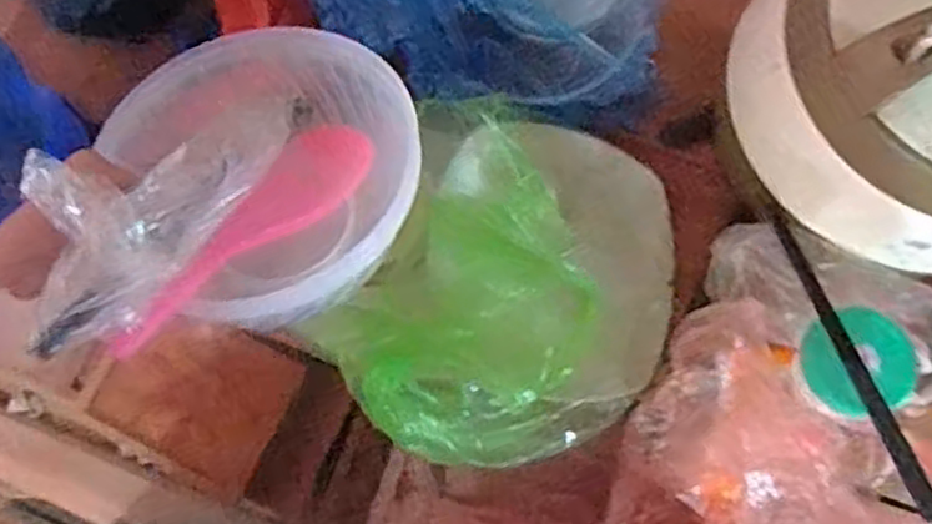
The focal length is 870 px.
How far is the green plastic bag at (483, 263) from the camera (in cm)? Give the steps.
Opposite edges: (596, 138), (414, 457)
Real size ≈ 26.8 cm
Size in pixels = sqrt((596 - 414)^2 + (457 - 138)^2) = 367 px
Distance = focal length * real size / size in pixels = 870 * 26.8 / 367 = 63.5 cm
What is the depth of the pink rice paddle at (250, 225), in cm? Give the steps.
Opposite edges: (118, 359), (351, 127)
Real size ≈ 17.3 cm
Size in pixels = sqrt((351 - 118)^2 + (359 - 127)^2) = 329 px
Distance = focal length * real size / size in pixels = 870 * 17.3 / 329 = 45.7 cm
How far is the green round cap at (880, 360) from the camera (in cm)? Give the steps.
Opposite edges: (798, 363), (921, 364)
Real size ≈ 8.4 cm
Size in pixels = sqrt((921 - 798)^2 + (364 - 363)^2) = 123 px
Distance = focal length * real size / size in pixels = 870 * 8.4 / 123 = 59.4 cm
